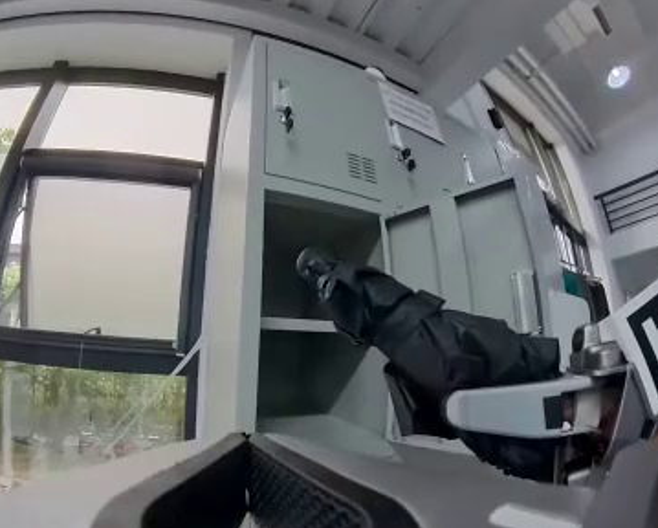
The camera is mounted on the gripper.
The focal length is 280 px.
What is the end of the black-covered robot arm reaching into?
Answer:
An open grey compartment
Find the depth of the surface at (107, 406). In inches, please. Return JSON.
Answer:
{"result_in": 30.9}
How far off is the spot @ (422, 341) from whoever took this picture? In inches, please. Return JSON.
Answer:
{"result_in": 8.7}
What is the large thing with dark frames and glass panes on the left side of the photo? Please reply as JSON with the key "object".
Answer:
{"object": "window"}
Distance of the surface at (123, 319) from the lens? In inches, please. Return JSON.
Answer:
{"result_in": 36.3}
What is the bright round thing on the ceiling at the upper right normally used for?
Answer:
It is normally used to light up the room.
Is the surface at (327, 121) more than 50 inches from where the picture was taken? Return JSON.
Answer:
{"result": false}
